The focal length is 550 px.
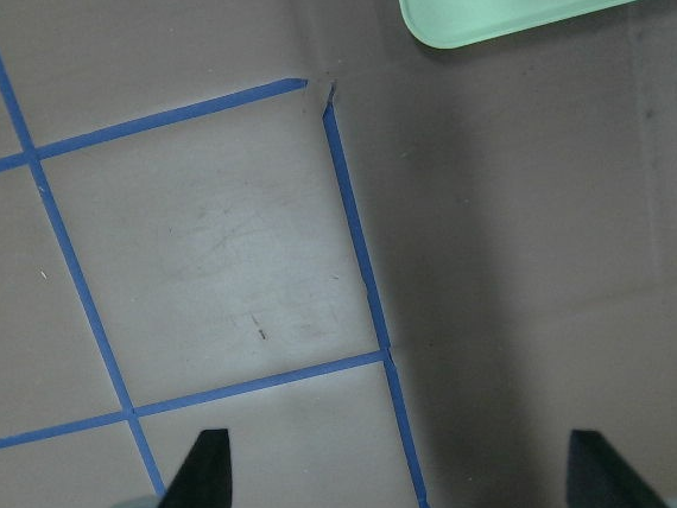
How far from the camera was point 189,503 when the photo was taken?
11.2 cm

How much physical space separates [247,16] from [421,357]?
31.2cm

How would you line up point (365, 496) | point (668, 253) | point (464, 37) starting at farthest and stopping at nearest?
point (365, 496) → point (668, 253) → point (464, 37)

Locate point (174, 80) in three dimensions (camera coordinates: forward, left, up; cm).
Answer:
(43.3, 12.8, 13.6)

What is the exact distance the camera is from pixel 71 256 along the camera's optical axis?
0.466 metres

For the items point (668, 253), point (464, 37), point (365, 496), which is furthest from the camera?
point (365, 496)

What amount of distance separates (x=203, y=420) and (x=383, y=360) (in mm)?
173

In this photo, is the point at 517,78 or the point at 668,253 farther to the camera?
the point at 668,253

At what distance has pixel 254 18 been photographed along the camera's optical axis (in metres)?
0.423

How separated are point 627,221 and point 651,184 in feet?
0.111

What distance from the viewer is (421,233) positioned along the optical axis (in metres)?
0.458

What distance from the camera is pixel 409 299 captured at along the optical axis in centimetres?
47.1

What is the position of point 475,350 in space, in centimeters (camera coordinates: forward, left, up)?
(48.0, -12.0, -8.5)

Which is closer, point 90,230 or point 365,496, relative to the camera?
point 90,230

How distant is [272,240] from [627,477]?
0.367 meters

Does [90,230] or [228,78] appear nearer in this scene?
[228,78]

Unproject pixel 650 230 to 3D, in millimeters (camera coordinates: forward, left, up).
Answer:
(453, -257, 19)

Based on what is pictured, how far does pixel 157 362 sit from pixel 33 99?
9.36 inches

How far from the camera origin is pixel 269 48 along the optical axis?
16.82 inches

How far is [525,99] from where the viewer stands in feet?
1.420

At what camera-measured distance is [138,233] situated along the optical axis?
1.510 ft

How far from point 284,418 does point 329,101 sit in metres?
0.279

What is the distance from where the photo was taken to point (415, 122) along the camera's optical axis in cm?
43.8
